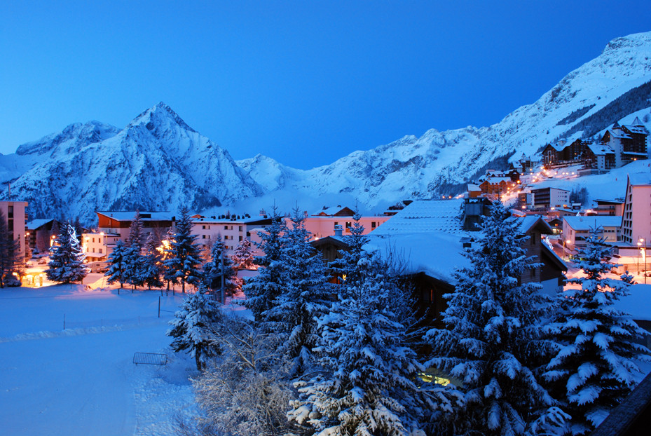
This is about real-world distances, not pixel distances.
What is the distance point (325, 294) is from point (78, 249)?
4119 centimetres

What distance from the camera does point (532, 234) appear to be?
21.4 m

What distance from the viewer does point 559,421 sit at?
9.33 meters

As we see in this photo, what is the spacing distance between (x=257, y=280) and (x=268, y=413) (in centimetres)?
725

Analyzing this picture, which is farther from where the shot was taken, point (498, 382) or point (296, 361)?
point (296, 361)

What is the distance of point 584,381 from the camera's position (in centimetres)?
1028

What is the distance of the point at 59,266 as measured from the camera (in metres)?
44.5

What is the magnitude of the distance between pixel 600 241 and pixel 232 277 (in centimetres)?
3698

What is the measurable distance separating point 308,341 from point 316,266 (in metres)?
3.12

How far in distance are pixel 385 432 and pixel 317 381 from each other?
174cm

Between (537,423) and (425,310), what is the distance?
8.35 m

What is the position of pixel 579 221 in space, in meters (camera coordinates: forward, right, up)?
(65.31, 44.39, -0.55)

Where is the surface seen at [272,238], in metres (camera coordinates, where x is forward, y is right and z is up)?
(18.19, -2.60, -1.01)

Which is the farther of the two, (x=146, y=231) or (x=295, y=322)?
(x=146, y=231)

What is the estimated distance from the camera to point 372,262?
14625mm

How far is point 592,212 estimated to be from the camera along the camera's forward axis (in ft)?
262

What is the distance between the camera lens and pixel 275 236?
59.9 feet

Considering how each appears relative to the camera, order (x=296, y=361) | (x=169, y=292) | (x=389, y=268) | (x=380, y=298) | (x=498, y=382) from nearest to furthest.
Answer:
(x=380, y=298), (x=498, y=382), (x=296, y=361), (x=389, y=268), (x=169, y=292)

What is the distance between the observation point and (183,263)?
4100cm

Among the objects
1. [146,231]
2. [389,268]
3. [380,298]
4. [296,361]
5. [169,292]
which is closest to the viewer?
[380,298]

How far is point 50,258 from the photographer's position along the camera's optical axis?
149 feet

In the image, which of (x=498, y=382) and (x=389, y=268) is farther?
(x=389, y=268)

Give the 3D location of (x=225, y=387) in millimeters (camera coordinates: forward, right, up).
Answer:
(11531, -3096, -5250)
